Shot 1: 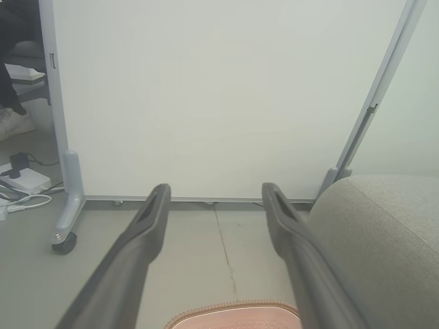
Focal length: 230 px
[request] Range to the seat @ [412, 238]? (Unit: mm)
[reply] 424mm.
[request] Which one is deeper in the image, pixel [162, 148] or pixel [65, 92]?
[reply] Pixel [162, 148].
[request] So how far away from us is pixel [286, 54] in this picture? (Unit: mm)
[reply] 641mm.
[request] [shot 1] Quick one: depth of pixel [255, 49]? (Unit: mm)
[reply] 618mm.
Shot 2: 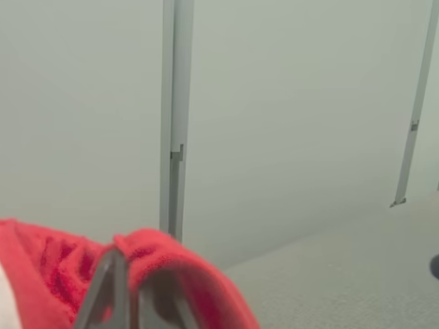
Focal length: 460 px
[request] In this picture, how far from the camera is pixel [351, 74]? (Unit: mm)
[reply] 1252mm.
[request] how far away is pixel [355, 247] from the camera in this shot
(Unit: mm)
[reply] 761mm.
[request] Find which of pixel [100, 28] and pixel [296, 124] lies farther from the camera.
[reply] Pixel [296, 124].
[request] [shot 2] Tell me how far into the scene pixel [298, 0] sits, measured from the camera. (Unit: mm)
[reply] 1031mm.
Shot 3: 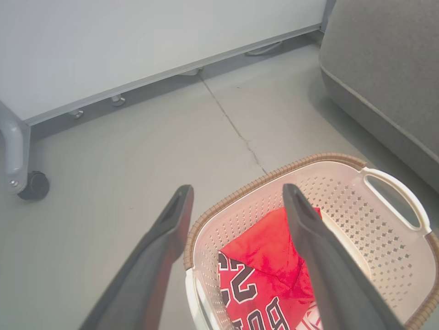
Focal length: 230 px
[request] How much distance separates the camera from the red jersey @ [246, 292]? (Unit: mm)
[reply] 339mm.
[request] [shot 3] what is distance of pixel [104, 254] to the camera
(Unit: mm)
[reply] 438mm.
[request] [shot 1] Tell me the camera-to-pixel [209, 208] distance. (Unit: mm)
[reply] 921mm.
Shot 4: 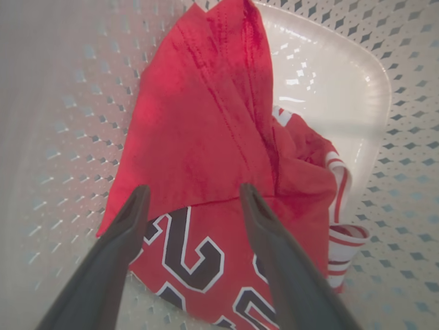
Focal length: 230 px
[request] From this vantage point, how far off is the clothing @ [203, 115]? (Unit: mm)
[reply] 162mm.
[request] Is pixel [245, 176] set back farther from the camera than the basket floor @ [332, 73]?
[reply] No.
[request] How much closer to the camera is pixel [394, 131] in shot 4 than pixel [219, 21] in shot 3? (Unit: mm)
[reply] 377mm.
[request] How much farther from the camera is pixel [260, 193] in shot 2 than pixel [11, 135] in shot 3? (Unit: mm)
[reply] 607mm.
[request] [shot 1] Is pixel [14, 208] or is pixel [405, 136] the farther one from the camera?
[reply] Pixel [405, 136].
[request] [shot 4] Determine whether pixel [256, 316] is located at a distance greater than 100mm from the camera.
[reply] Yes.
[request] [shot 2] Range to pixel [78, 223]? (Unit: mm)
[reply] 759mm.
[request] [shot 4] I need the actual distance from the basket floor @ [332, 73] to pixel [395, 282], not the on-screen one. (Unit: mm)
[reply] 165mm.
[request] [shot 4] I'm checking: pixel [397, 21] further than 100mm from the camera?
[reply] Yes.
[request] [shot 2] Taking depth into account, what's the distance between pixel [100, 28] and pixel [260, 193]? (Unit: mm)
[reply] 569mm.
